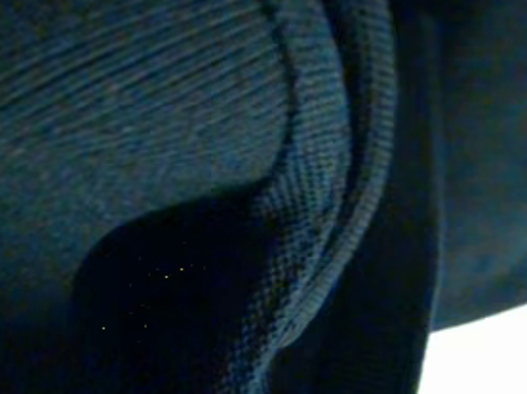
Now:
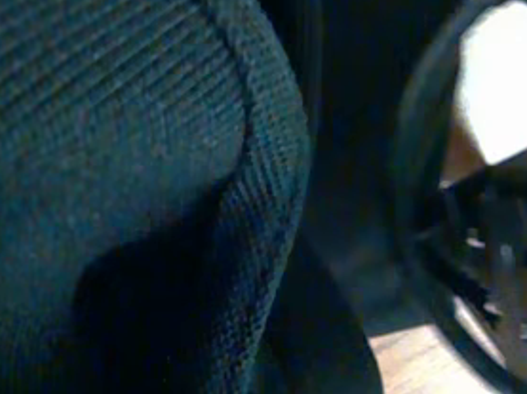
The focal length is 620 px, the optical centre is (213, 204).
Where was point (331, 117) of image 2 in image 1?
out of view
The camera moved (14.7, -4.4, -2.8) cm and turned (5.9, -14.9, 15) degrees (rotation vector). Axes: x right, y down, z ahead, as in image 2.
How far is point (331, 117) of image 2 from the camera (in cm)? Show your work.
Same point in image 1: out of view, so can't triangulate
Estimated depth ≈ 22.8 cm
